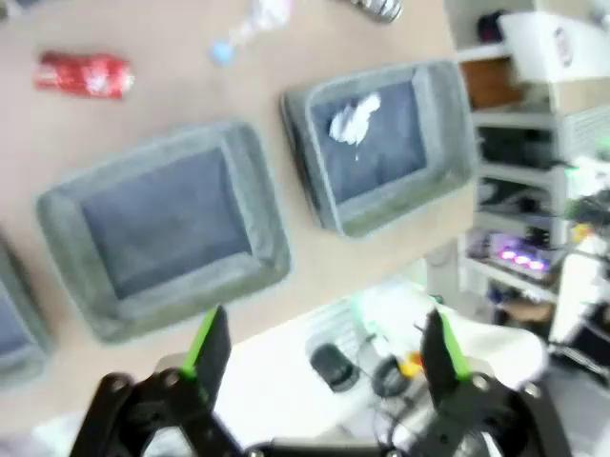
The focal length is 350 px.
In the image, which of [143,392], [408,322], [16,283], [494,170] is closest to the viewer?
[143,392]

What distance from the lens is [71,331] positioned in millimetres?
409

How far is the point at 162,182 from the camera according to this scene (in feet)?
1.37

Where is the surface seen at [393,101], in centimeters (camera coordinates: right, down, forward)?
(13.9, -21.5, 52.8)

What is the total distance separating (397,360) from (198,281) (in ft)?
2.10

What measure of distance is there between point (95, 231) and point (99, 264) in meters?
0.04

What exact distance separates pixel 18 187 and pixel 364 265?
21.93 inches

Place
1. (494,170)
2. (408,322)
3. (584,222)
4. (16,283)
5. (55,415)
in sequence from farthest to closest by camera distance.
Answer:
(494,170)
(584,222)
(408,322)
(55,415)
(16,283)

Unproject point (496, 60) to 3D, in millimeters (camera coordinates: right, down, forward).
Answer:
(1127, -1034, 1684)

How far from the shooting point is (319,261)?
21.95 inches

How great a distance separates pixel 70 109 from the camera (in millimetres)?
343

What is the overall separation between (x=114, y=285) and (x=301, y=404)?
0.60 metres

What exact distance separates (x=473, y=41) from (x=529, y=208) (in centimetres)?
107.7

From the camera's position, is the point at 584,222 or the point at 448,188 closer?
the point at 448,188

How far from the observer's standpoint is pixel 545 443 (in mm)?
61

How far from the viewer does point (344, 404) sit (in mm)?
892

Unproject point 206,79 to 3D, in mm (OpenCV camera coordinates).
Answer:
(-133, -200, 410)

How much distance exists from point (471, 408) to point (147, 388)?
0.312 feet

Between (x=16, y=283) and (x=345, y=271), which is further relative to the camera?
(x=345, y=271)

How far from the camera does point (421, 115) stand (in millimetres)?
559

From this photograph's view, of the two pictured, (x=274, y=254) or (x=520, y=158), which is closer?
(x=274, y=254)

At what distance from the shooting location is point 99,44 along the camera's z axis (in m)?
0.34

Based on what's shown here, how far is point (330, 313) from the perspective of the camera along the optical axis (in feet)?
2.56
